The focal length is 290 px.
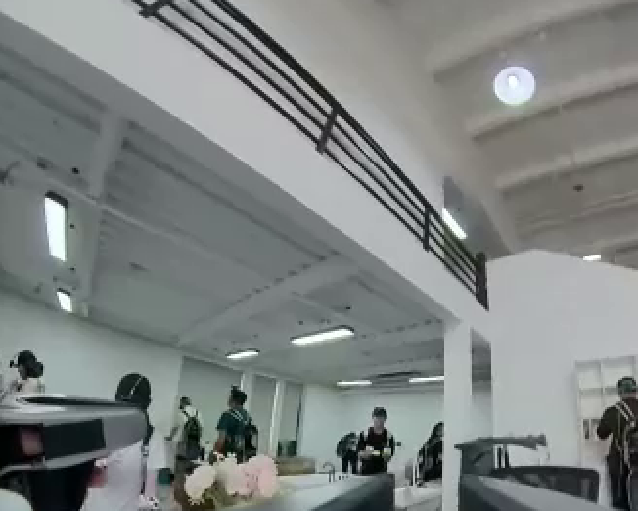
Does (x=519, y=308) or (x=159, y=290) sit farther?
(x=159, y=290)

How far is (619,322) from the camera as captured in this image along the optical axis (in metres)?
2.213

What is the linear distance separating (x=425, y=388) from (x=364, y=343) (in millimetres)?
2627

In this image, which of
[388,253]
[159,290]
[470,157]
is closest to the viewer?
[388,253]

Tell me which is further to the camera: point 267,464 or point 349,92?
point 349,92

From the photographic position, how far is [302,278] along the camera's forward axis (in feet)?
10.508

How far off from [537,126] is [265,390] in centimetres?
890.6

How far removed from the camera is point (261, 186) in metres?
1.941

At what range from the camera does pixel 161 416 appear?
19.902 feet

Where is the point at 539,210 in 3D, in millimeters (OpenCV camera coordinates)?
(5228, -1417, 6072)

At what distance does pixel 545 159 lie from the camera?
5.132 meters

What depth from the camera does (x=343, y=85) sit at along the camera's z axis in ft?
10.937

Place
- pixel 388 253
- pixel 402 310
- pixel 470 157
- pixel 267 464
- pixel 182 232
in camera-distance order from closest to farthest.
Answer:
pixel 267 464 < pixel 388 253 < pixel 182 232 < pixel 402 310 < pixel 470 157

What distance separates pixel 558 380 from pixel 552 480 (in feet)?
8.812

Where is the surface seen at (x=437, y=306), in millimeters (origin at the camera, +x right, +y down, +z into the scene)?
(1210, 504, 2880)

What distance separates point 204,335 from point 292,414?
3.657 m

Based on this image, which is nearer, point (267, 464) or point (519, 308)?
point (267, 464)

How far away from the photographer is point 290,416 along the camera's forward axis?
747.0 centimetres

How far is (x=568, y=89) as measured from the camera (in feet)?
12.541

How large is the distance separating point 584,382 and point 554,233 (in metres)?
5.728

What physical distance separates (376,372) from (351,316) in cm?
336.8

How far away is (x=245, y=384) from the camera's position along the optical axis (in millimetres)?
7528

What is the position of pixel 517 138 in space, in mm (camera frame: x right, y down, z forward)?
(3699, -2597, 5053)
